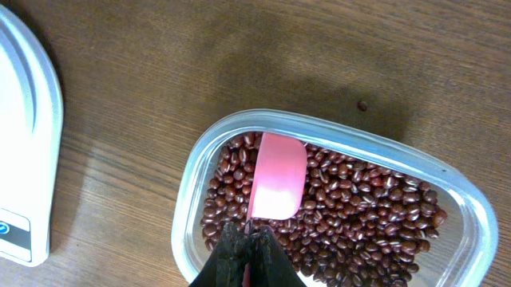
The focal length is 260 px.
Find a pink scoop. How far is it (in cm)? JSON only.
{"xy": [281, 164], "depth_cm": 14.0}
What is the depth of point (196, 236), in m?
0.158
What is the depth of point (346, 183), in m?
0.157
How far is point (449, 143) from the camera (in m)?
0.186
